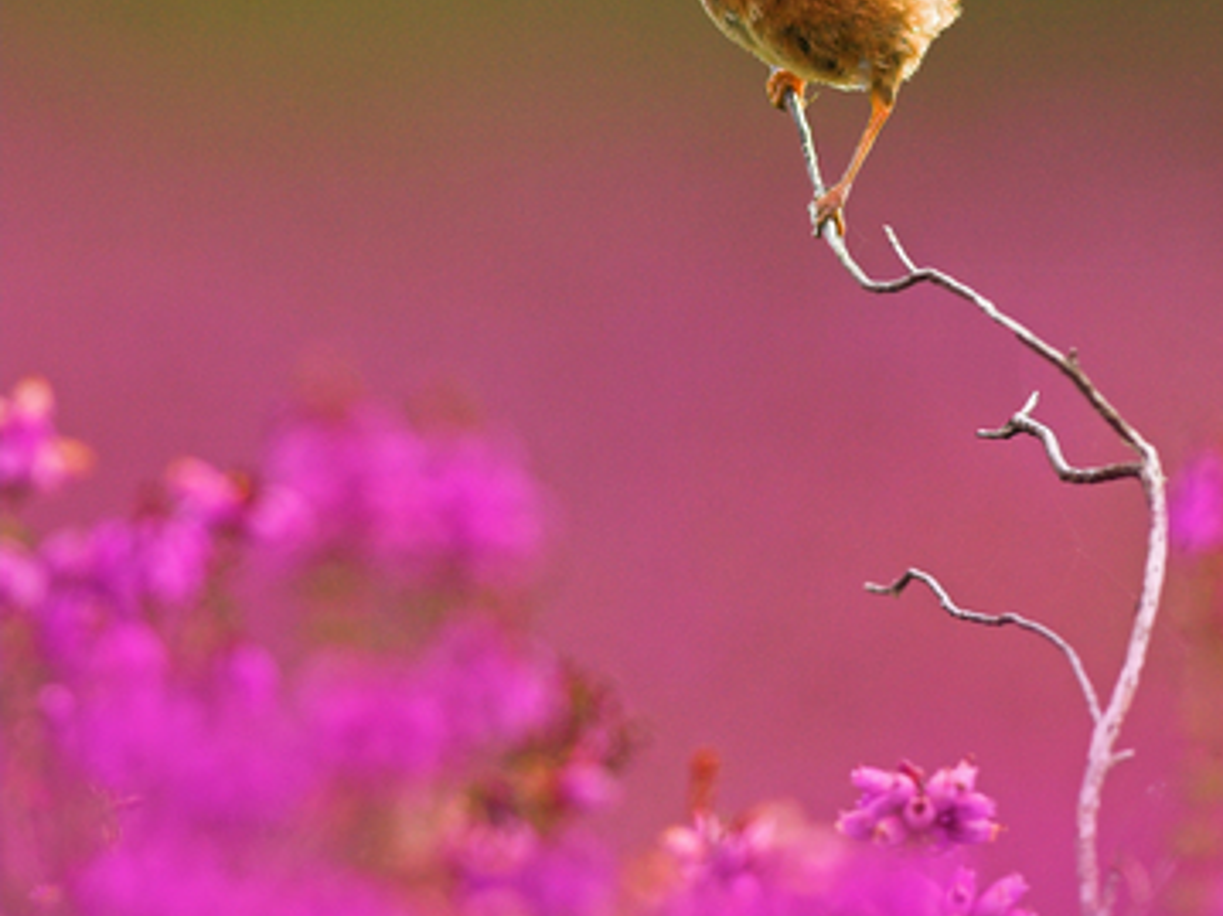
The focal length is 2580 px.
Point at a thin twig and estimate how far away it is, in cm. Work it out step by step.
Pixel: (996, 621)
Edges: (867, 583), (1098, 699)
Size in pixels = √((1098 - 867)² + (699 - 583)²) = 258 px
Actual size ≈ 4.4 cm
Distance = focal length · actual size / size in pixels = 2580 · 4.4 / 258 = 44.0 cm
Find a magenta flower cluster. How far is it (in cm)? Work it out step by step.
Pixel: (921, 808)
Edges: (846, 812), (993, 808)
Size in pixels = √((993 - 846)² + (812 - 808)²) = 147 px
Actual size ≈ 2.5 cm
Distance = focal length · actual size / size in pixels = 2580 · 2.5 / 147 = 43.9 cm
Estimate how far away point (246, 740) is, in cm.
36.9
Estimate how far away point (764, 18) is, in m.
0.66
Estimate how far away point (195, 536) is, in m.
0.41
